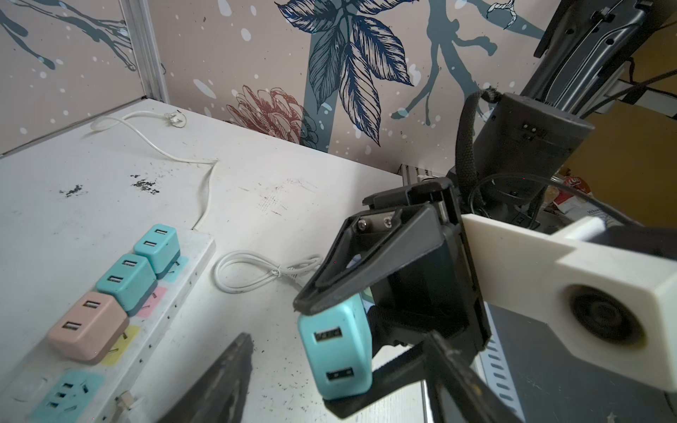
Question: Would pulling the power strip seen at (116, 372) to the left bring it closer to the centre of the photo?
Answer: No

Question: Which direction, left or right, would you tug the power strip to get it nearer the middle of the image?
Answer: Right

